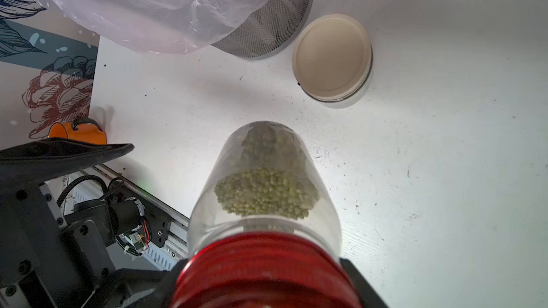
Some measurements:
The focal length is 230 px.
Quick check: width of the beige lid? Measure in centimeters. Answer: 7.8
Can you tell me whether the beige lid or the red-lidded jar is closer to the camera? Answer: red-lidded jar
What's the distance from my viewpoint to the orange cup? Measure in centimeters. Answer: 52.3
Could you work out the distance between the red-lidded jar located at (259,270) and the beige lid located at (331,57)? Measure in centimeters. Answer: 22.2
